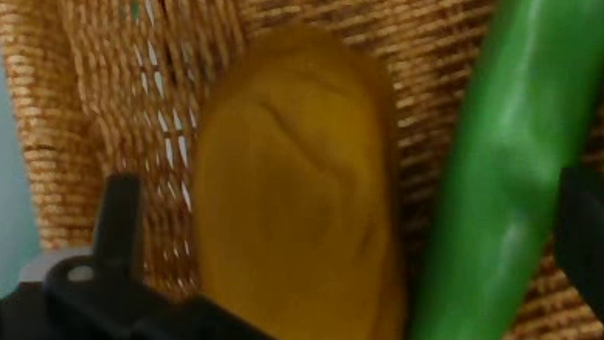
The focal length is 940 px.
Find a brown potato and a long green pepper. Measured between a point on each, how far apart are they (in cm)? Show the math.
Brown potato: at (302, 187), depth ~ 21.7 cm
Long green pepper: at (544, 76), depth ~ 22.8 cm
Gap in the image plane ~ 6.5 cm
Depth gap = 22.8 - 21.7 = 1.1 cm
Straight-line distance = sqrt(gap in the image plane**2 + depth gap**2) = sqrt(6.5**2 + 1.1**2) = 6.6 cm
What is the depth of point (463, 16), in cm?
25.9
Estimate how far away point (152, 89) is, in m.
0.271
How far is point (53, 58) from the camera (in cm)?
23.9
